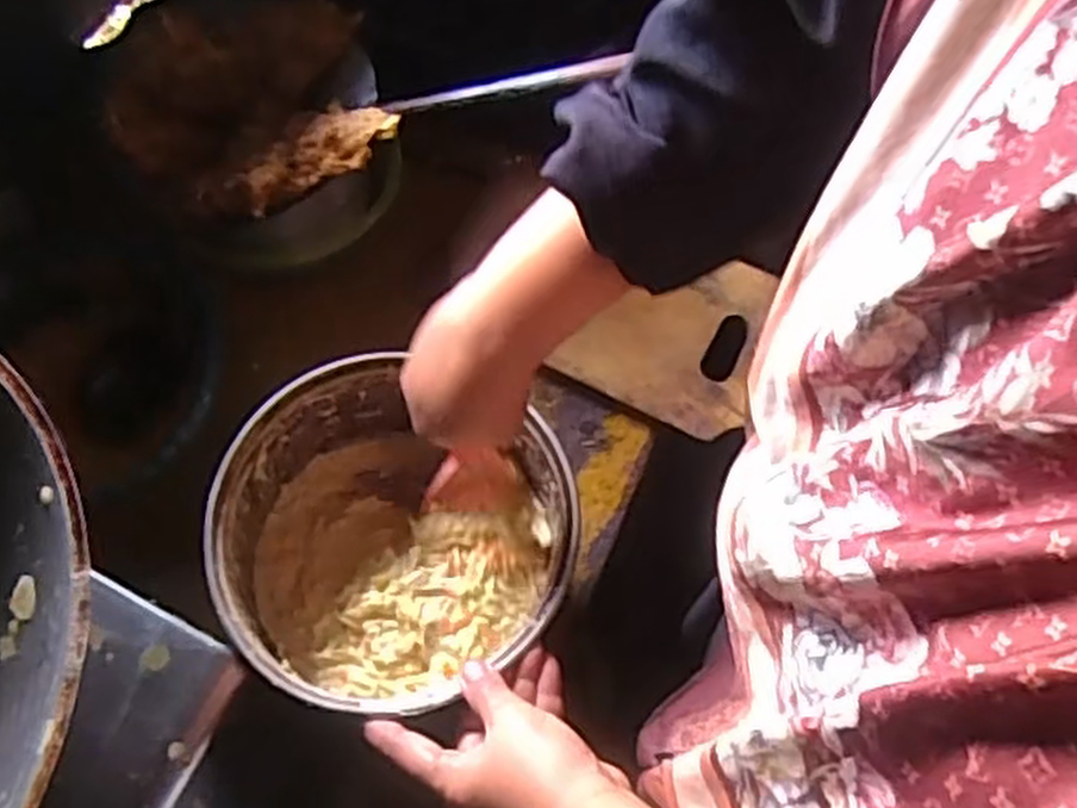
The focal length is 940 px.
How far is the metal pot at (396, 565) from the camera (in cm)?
56.9
